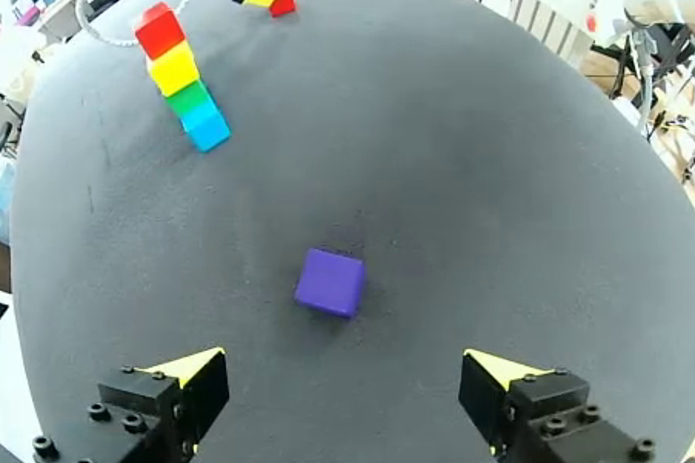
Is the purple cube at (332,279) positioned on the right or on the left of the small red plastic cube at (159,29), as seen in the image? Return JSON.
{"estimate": "right"}
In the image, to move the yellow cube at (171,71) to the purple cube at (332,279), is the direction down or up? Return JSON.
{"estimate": "down"}
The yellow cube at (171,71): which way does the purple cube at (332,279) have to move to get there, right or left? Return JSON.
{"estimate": "left"}
